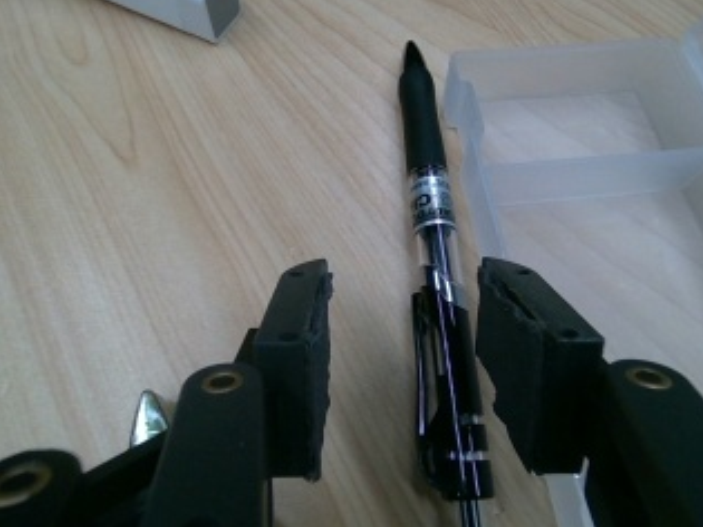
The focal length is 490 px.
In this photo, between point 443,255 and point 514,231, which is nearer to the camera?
point 443,255

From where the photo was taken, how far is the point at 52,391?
121 millimetres

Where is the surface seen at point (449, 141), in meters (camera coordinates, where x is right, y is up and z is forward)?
(0.031, 0.039, 0.153)

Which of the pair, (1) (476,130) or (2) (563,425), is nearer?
(2) (563,425)

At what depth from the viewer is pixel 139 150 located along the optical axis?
0.152m

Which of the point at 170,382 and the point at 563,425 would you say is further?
the point at 170,382

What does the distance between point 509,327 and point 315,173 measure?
3.44 inches

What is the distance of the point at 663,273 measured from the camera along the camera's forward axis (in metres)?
0.133

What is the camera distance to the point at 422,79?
15.4 cm

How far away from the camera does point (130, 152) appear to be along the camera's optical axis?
152 mm

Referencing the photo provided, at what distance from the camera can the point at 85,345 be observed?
0.126 m

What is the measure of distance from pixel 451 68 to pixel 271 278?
3.32 inches

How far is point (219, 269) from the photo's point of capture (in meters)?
0.135

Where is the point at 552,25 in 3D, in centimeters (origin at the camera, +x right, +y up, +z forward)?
(7.4, 8.8, 17.6)

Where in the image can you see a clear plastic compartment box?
(605, 173)

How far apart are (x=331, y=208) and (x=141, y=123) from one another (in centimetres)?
6.9

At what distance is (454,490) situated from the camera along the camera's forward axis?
106 millimetres

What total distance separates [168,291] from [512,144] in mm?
112

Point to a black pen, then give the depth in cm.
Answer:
(427,186), 13.7 cm
